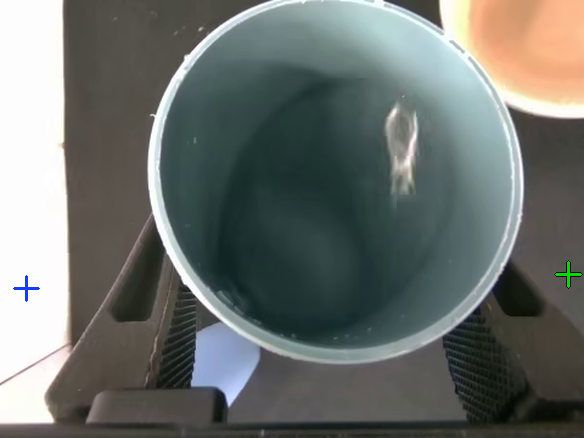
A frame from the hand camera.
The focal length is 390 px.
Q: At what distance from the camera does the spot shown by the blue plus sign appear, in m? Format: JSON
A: {"value_m": 0.524}
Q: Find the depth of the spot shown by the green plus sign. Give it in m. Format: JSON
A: {"value_m": 0.217}
